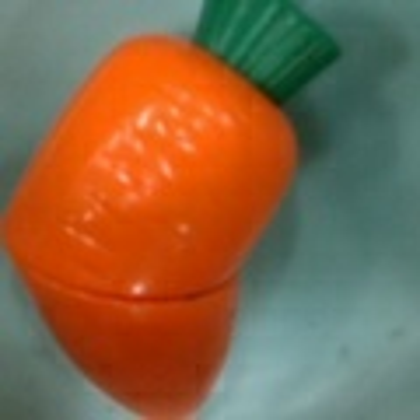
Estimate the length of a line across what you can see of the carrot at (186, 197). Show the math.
Physical size: about 3.3 cm
Edge pixels: (45, 143), (264, 227)
Apparent size = sqrt((264 - 45)^2 + (227 - 143)^2) = 235 px
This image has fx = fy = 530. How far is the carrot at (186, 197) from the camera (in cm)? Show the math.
Distance = focal length * physical size / apparent size = 530 * 3.3 / 235 = 7.4 cm
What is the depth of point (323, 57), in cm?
8.3
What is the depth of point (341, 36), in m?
0.10
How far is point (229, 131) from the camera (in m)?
0.07
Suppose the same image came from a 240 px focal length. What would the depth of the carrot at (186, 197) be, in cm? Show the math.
Distance = focal length * physical size / apparent size = 240 * 3.3 / 235 = 3.4 cm
